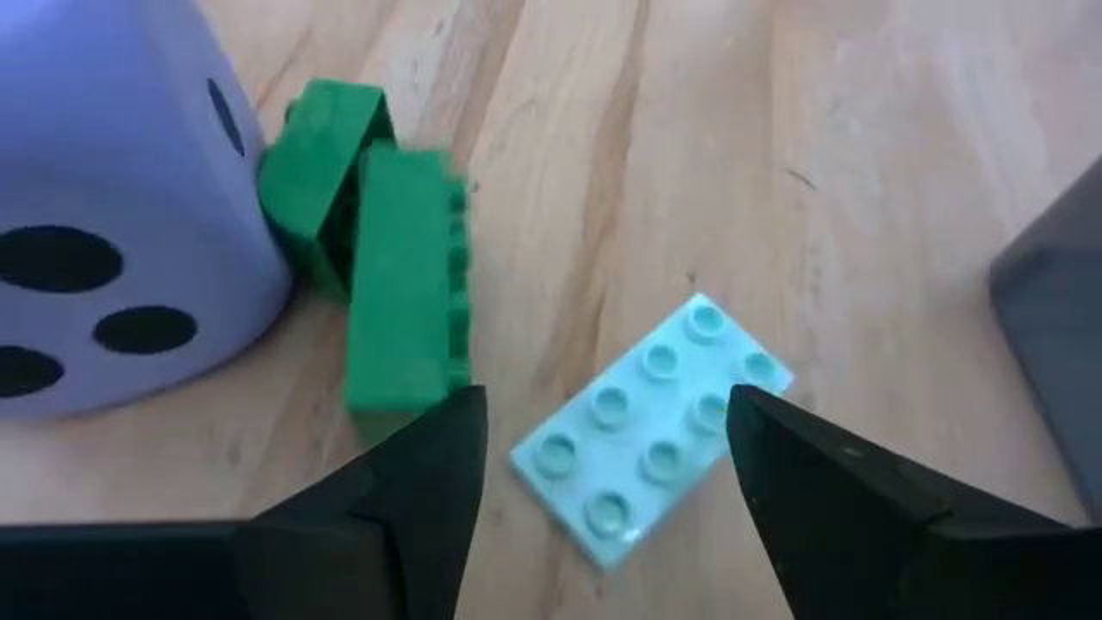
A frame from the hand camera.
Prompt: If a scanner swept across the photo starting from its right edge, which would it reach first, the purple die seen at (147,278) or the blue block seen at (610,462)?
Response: The blue block

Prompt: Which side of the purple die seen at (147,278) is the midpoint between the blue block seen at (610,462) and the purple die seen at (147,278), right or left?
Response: Right

